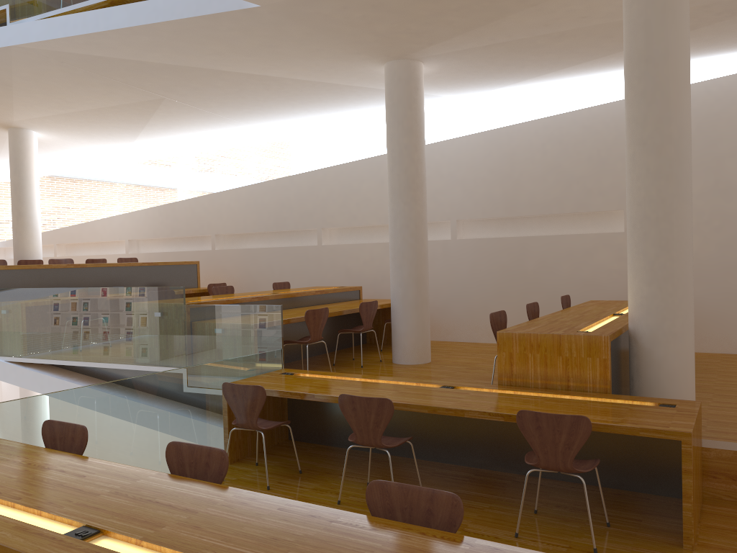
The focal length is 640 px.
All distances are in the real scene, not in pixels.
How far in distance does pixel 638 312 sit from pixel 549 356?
737 millimetres

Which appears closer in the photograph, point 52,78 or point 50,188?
point 52,78

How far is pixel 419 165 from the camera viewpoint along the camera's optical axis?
270 inches

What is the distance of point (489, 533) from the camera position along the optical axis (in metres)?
3.50

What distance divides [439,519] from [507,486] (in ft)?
7.01

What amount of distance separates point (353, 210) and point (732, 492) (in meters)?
6.48

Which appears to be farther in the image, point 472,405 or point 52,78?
point 52,78

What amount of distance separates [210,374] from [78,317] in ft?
8.34

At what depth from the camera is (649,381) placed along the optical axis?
4.43m

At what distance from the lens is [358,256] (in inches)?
369

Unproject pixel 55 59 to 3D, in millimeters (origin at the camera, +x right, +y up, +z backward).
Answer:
(-3534, 2447, -7197)

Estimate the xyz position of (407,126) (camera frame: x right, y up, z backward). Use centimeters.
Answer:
(41, 160, -681)

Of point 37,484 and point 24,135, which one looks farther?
point 24,135

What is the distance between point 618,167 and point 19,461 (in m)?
6.76

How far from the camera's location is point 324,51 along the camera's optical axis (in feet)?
21.6

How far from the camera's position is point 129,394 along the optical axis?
4.27 metres

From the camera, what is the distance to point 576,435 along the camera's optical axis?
3.26 meters

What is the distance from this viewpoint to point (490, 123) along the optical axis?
331 inches

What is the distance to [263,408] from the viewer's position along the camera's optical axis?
5175 millimetres

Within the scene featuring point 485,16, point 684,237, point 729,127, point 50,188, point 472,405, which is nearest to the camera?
point 472,405

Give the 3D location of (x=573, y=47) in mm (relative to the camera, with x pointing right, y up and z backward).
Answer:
(2056, 2302, -6409)

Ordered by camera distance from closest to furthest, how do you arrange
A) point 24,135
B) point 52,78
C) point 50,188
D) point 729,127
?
point 729,127 < point 52,78 < point 24,135 < point 50,188

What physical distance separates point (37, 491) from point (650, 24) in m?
4.51
